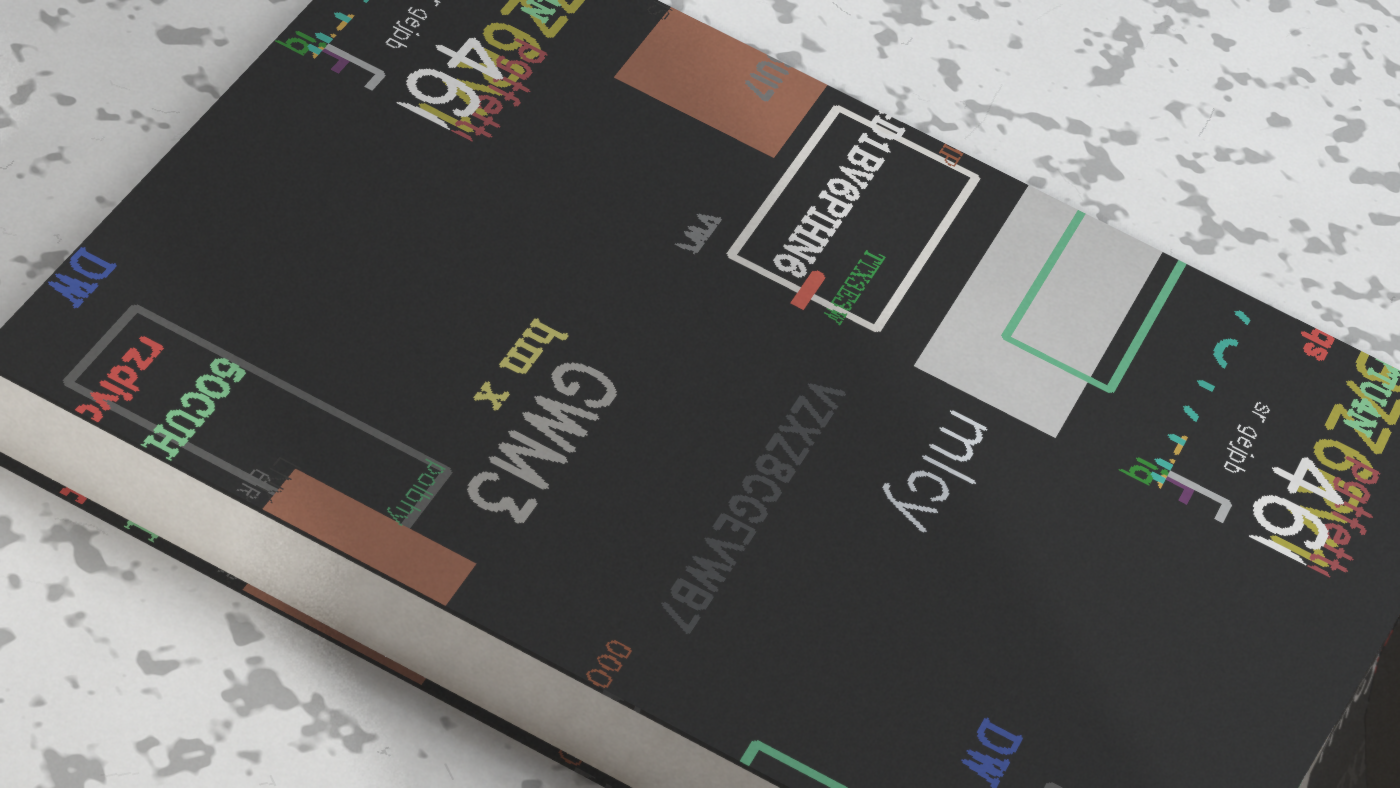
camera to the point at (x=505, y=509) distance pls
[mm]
522 mm
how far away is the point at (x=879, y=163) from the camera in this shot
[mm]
593 mm
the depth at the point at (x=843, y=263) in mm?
575 mm
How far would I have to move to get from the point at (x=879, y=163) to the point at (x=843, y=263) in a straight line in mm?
26 mm
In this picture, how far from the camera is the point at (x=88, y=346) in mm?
523 mm
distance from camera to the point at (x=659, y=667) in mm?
509 mm
